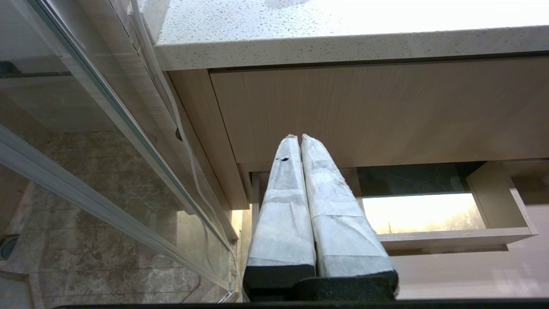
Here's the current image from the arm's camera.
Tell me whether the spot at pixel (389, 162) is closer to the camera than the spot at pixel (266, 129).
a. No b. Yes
a
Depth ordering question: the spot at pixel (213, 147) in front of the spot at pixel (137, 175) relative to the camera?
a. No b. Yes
a
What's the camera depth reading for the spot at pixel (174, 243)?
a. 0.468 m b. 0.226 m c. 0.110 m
a
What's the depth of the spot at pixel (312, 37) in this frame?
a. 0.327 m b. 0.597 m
a
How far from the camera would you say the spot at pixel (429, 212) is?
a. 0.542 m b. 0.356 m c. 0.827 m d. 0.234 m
c
